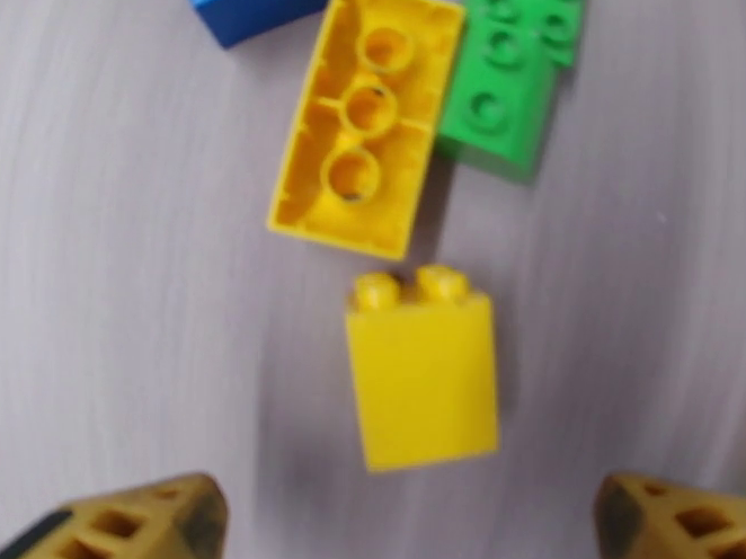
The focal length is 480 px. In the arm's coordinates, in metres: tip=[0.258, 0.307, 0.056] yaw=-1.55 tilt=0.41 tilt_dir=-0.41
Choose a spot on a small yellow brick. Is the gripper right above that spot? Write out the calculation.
Small yellow brick: pixel (423, 379)
Going straight down, the gripper lands at: (415, 473)
Offset right in the image: about 0.002 m
Offset up in the image: about 0.024 m
Image right, in the arm's axes = (cos(yaw), sin(yaw)) = (cos(-1.55), sin(-1.55)) = (0.021, -1.000)
Image up, in the arm's axes = (-sin(yaw), cos(yaw)) = (1.000, 0.021)
Move = offset right * image right + offset up * image up = 0.002 * (0.021, -1.000) + 0.024 * (1.000, 0.021) = (0.024, -0.001) m
Target = tip + move = (0.258, 0.307) + (0.024, -0.001) = (0.282, 0.306) m
Length of the move = sqrt(0.024^2 + (-0.001)^2) = 0.024 m
Lined up (within 0.02 m)? 0.024 >= 0.02, so no
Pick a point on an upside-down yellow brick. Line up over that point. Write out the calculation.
Upside-down yellow brick: pixel (366, 118)
Going straight down, the gripper lands at: (415, 473)
Offset right in the image: about -0.008 m
Offset up in the image: about 0.084 m
Image right, in the arm's axes = (cos(yaw), sin(yaw)) = (cos(-1.55), sin(-1.55)) = (0.021, -1.000)
Image up, in the arm's axes = (-sin(yaw), cos(yaw)) = (1.000, 0.021)
Move = offset right * image right + offset up * image up = -0.008 * (0.021, -1.000) + 0.084 * (1.000, 0.021) = (0.084, 0.010) m
Target = tip + move = (0.258, 0.307) + (0.084, 0.010) = (0.342, 0.317) m
Length of the move = sqrt(0.084^2 + 0.010^2) = 0.085 m
Lined up to begin with (within 0.02 m)? 0.085 >= 0.02, so no
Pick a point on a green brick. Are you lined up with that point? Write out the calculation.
Green brick: pixel (522, 41)
Going straight down, the gripper lands at: (415, 473)
Offset right in the image: about 0.025 m
Offset up in the image: about 0.100 m
Image right, in the arm's axes = (cos(yaw), sin(yaw)) = (cos(-1.55), sin(-1.55)) = (0.021, -1.000)
Image up, in the arm's axes = (-sin(yaw), cos(yaw)) = (1.000, 0.021)
Move = offset right * image right + offset up * image up = 0.025 * (0.021, -1.000) + 0.100 * (1.000, 0.021) = (0.101, -0.023) m
Target = tip + move = (0.258, 0.307) + (0.101, -0.023) = (0.359, 0.284) m
Length of the move = sqrt(0.101^2 + (-0.023)^2) = 0.104 m
Lined up (within 0.02 m)? 0.104 >= 0.02, so no
